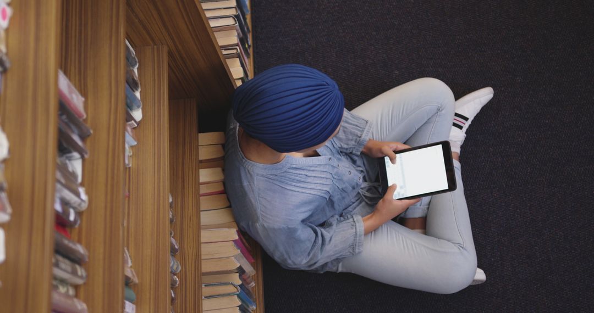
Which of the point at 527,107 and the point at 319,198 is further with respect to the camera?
the point at 527,107

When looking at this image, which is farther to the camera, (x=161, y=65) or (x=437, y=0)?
(x=437, y=0)

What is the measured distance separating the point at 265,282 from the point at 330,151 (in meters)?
0.63

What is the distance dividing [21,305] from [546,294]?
1.60 metres

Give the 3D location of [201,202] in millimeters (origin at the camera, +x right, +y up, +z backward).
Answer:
(-265, -128, -1317)

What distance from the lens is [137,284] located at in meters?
0.86

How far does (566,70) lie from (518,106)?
0.74 ft

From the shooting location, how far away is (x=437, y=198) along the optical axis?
143 centimetres

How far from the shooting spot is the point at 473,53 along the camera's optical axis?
1.82 metres

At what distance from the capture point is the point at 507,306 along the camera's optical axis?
1.61 meters

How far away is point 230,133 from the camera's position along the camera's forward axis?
1.25 meters

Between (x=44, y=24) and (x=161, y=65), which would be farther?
(x=161, y=65)

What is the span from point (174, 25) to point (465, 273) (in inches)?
41.2

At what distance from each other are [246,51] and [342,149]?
1.90ft

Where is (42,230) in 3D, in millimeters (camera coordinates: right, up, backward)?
(-270, -79, -504)

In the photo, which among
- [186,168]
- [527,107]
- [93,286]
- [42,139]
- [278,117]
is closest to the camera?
[42,139]

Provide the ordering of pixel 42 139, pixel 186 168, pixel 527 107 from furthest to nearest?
pixel 527 107, pixel 186 168, pixel 42 139

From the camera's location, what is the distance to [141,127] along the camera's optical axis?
3.14 ft

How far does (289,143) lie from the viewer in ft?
3.26

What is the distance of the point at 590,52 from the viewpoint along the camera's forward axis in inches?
69.1

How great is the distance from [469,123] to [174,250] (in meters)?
1.13

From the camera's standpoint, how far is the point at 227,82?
4.29ft

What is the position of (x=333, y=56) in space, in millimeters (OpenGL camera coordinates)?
(143, 399, -1884)
